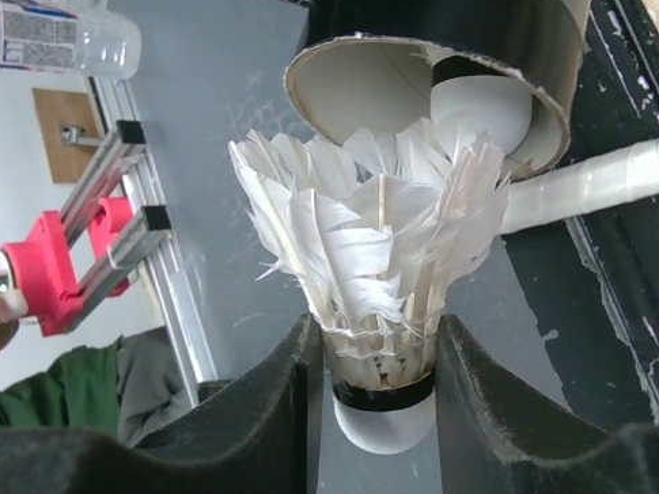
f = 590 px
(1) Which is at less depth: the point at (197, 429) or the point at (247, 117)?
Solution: point at (197, 429)
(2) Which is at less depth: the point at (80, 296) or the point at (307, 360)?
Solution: point at (307, 360)
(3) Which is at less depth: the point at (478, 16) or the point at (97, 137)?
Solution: point at (478, 16)
